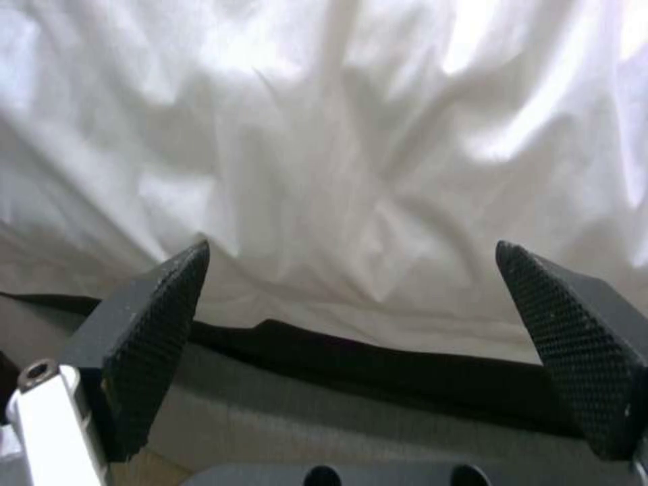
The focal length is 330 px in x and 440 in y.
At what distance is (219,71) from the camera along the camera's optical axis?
16.9cm

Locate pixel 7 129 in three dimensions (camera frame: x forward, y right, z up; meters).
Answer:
(0.198, -0.197, 0.053)

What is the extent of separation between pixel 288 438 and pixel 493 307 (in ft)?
0.786

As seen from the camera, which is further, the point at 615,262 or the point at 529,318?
the point at 615,262

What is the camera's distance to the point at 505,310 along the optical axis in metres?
0.215

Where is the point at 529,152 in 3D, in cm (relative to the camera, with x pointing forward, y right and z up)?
(16.7, 10.5, 3.5)

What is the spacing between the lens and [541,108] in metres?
0.160

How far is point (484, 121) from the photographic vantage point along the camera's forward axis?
165 millimetres

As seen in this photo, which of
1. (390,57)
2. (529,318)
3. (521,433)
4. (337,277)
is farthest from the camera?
(521,433)

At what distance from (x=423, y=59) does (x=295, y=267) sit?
117 mm

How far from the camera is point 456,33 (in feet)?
0.496

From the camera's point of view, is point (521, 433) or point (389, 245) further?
point (521, 433)

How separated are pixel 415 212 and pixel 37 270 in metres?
0.321

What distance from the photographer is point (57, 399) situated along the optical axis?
63 mm

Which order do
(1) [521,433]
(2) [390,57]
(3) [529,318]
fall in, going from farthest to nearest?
(1) [521,433] > (2) [390,57] > (3) [529,318]

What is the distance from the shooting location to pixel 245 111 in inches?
6.85

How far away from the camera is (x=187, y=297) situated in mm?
104

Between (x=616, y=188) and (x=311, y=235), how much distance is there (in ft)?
0.537

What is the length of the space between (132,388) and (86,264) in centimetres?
22.9

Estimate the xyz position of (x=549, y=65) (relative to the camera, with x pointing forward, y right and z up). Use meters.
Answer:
(0.156, 0.108, 0.065)

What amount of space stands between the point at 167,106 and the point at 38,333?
1.177 feet

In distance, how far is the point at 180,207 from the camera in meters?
0.205

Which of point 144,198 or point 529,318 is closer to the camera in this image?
point 529,318
